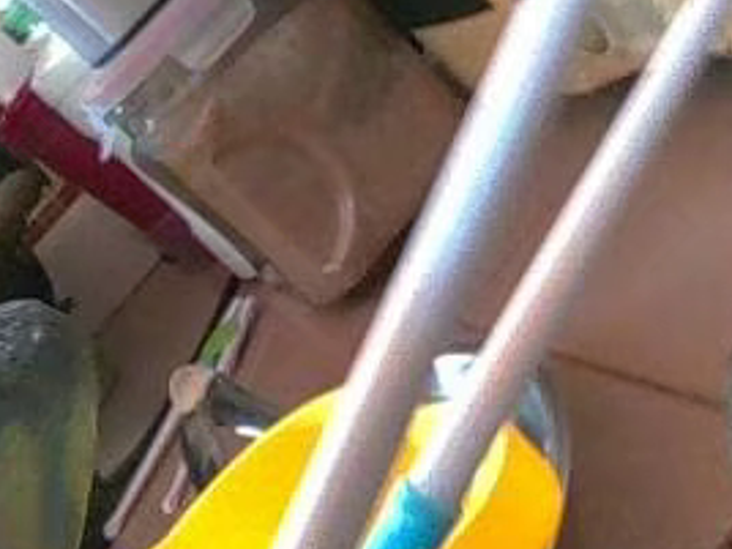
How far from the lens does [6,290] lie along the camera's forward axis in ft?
2.200

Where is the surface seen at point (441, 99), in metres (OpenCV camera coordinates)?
(0.031, -0.075, 0.473)

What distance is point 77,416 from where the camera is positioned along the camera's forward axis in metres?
0.092

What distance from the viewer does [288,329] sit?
1.762 feet

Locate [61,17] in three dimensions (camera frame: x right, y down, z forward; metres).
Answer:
(-0.135, -0.113, 0.484)

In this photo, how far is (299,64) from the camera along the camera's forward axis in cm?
45.3

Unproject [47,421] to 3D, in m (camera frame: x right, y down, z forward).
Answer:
(-0.025, 0.012, 0.085)

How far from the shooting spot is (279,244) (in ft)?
1.537

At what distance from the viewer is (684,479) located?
249mm

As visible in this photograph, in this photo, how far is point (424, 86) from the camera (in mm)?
470

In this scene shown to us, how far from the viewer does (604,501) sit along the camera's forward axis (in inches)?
10.35

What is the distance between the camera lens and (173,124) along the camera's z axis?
454 millimetres
